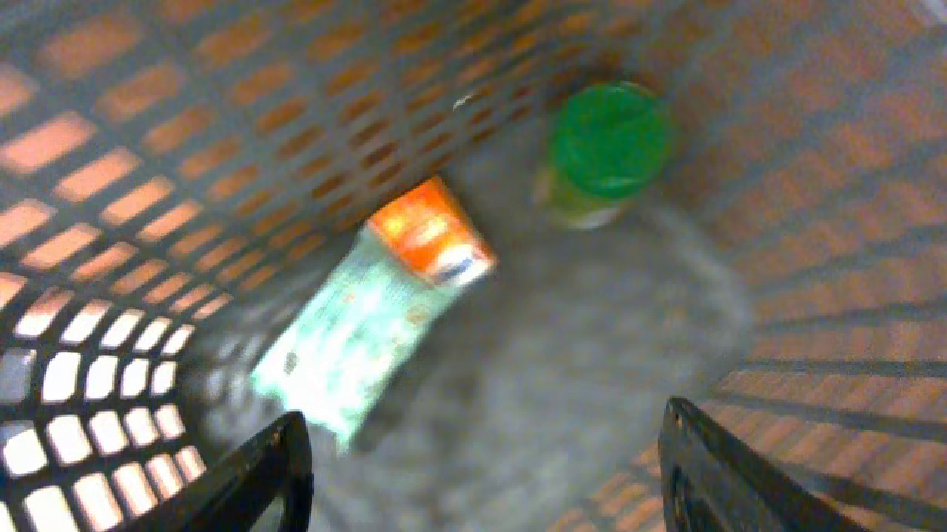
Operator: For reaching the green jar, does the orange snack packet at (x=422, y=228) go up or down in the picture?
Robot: up
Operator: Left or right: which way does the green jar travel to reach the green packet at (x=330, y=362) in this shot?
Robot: left
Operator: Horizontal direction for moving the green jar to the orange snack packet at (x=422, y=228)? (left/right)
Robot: left
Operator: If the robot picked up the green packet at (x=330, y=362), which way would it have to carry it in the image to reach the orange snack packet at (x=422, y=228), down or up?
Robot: up
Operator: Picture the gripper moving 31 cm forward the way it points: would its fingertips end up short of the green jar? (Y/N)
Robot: N.
